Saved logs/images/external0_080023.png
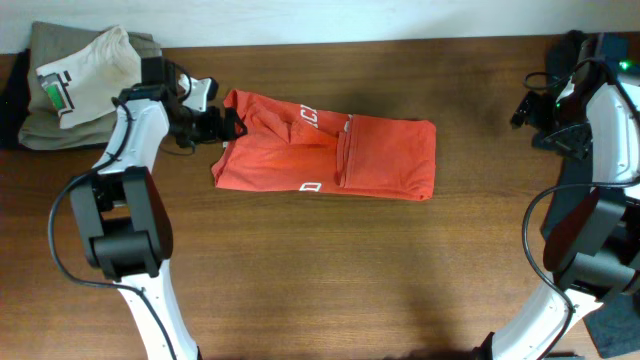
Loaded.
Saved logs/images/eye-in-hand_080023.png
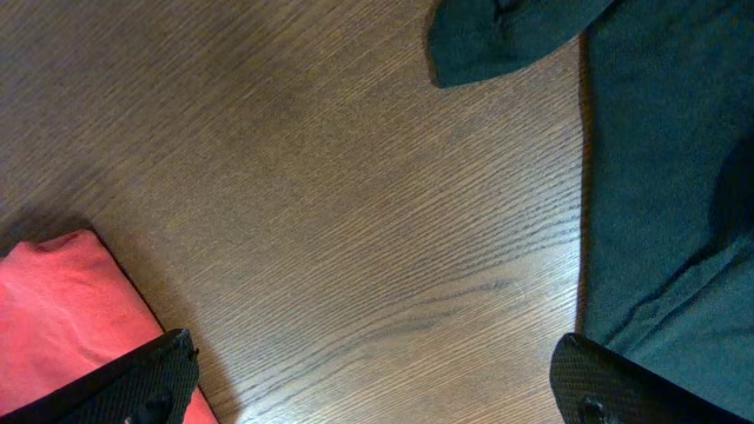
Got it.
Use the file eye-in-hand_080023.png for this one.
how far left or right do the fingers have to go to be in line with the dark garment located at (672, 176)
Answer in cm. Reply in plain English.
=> About 15.4 cm right.
